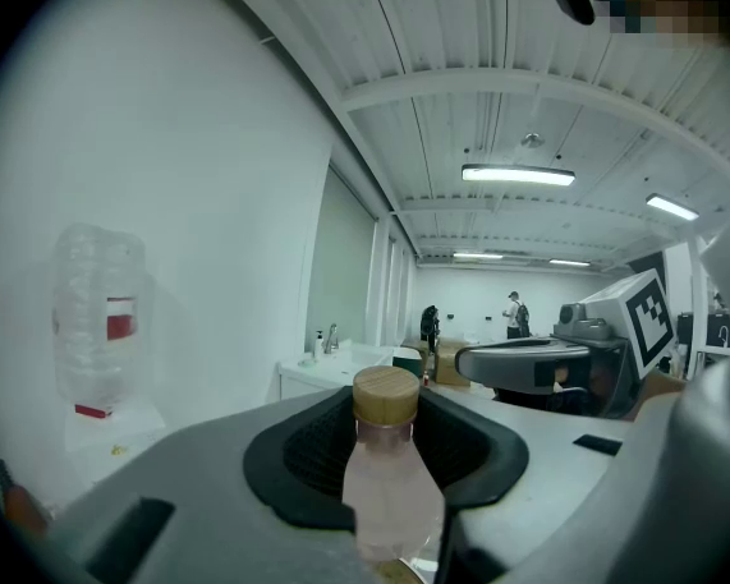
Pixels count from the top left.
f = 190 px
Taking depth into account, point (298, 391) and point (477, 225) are 3.90 m apart.
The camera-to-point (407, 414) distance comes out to 0.08 m.
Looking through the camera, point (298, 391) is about 1.06 m away.
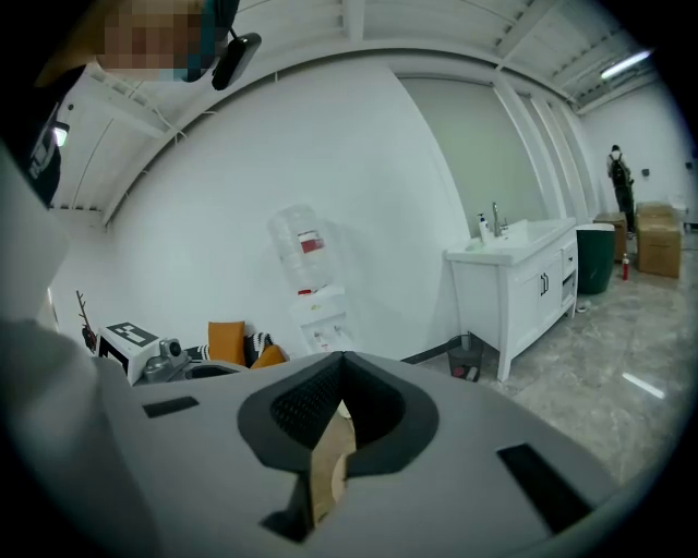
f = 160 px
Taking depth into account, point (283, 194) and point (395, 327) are 1.21 m apart.
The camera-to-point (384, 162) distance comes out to 0.96 m.
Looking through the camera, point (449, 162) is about 1.06 m away.
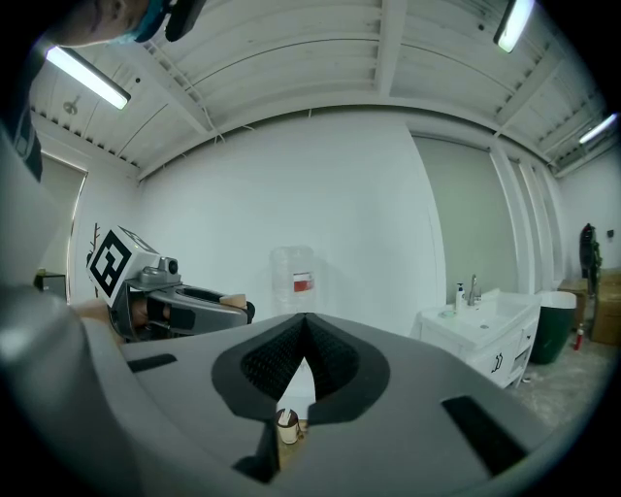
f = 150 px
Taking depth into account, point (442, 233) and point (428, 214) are 0.30 m apart.
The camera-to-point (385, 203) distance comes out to 1.01 m.
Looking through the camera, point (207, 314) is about 0.11 m away.
